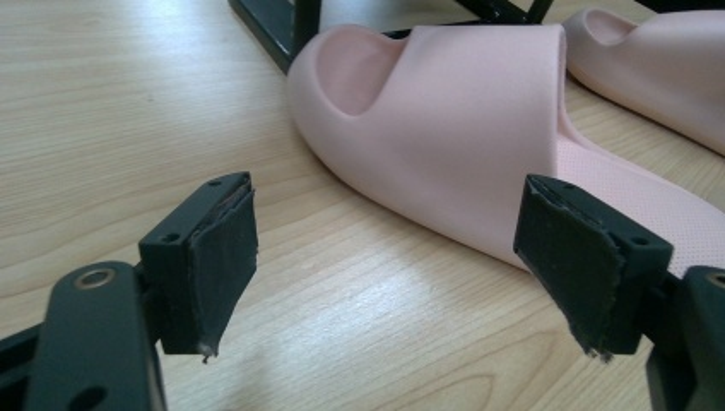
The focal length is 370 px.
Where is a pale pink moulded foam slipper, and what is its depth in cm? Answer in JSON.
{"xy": [430, 112], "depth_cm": 16.1}
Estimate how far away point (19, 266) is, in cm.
13.9
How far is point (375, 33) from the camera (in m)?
0.224
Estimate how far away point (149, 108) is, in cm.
20.3
